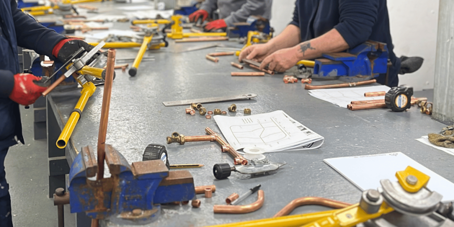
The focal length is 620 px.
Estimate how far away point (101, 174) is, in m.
1.20
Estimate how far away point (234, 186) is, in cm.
133.8
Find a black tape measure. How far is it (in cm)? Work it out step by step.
Location: (399, 98)
Endpoints: (386, 105), (412, 91)
Span in pixels = √((412 - 386)² + (105 - 91)²) = 30 px
Physical span ≈ 9.0 cm
Depth = focal length · physical span / span in pixels = 620 · 9.0 / 30 = 186.0 cm
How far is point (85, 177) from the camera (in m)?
1.19
